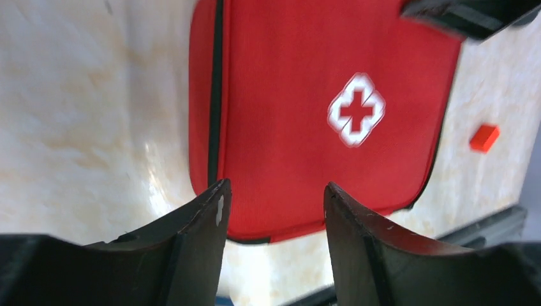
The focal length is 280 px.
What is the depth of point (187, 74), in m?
0.258
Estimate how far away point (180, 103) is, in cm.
26.2
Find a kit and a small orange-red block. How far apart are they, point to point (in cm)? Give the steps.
Kit: pixel (287, 108), depth ≈ 20.8 cm
Small orange-red block: pixel (485, 136), depth ≈ 51.2 cm
Offset in the image plane ≈ 38.7 cm
Depth offset = 51.2 - 20.8 = 30.4 cm
Distance = √(offset in the image plane² + depth offset²) = √(38.7² + 30.4²) = 49.2 cm
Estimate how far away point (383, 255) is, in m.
0.066
